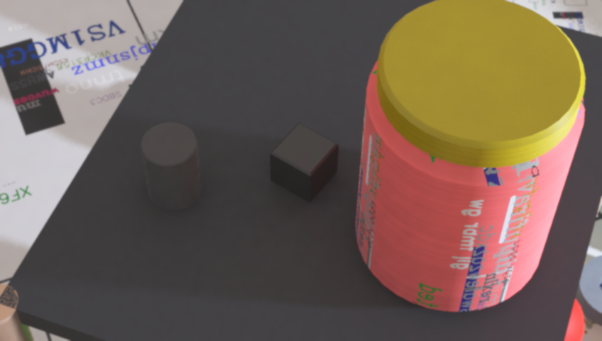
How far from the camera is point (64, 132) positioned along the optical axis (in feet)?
3.710

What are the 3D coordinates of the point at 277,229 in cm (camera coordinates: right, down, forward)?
(-1.1, 2.8, 53.0)

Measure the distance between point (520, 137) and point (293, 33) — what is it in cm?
22.1

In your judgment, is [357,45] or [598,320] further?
[598,320]

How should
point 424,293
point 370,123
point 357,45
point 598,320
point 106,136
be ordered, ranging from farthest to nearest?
point 598,320
point 357,45
point 106,136
point 424,293
point 370,123

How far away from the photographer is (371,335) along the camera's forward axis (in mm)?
497

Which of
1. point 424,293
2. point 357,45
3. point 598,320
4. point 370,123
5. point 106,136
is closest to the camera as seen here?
point 370,123

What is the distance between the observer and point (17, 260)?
1.039m

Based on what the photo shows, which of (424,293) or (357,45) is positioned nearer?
(424,293)

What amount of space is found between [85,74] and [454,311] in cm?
75.2

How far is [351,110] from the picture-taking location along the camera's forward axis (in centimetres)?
57.5

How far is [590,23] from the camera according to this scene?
48.37 inches

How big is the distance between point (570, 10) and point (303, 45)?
0.712 m

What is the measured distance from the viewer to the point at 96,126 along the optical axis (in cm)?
113.6

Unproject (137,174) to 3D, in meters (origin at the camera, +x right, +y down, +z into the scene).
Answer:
(-0.079, 0.002, 0.549)

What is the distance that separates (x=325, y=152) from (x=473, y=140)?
12.8 centimetres

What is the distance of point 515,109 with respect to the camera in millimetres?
421

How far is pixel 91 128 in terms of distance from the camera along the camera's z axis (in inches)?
44.66

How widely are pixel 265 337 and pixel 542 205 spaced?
5.29 inches

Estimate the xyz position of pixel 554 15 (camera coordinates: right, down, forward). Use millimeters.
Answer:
(276, -169, 1236)

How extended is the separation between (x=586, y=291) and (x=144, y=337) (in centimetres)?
60.1

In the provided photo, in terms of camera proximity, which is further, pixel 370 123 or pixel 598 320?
pixel 598 320

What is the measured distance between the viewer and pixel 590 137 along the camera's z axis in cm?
56.6
